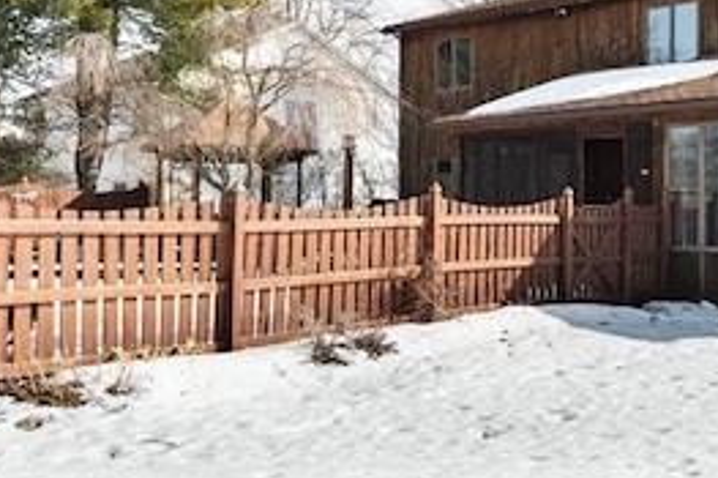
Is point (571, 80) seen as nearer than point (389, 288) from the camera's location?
No

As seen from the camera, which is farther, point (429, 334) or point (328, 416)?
point (429, 334)

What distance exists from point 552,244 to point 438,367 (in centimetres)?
413

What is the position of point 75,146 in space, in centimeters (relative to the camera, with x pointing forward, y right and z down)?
(2291, -647, -224)

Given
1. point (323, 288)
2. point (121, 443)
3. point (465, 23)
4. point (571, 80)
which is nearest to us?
point (121, 443)

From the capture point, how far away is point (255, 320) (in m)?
8.87

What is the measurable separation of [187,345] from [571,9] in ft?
46.5

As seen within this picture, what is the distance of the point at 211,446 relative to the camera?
6058mm

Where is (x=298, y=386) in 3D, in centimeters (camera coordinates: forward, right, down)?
(769, -44, 116)

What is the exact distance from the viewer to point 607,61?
19084 millimetres

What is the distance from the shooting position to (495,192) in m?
17.7

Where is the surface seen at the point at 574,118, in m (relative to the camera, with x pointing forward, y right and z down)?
(14.33, 3.46, -1.93)

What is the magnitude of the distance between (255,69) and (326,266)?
45.9 feet

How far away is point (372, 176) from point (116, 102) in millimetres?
17726

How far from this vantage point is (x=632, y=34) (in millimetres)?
18624

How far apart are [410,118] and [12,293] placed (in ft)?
54.2

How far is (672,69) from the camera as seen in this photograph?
55.5ft

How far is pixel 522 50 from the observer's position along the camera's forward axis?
20.9m

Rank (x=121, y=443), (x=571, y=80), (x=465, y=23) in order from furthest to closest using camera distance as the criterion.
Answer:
(x=465, y=23)
(x=571, y=80)
(x=121, y=443)

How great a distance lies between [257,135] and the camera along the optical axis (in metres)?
22.5

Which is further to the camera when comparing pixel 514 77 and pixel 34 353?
pixel 514 77

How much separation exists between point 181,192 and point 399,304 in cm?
2007

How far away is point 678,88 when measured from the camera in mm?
13819
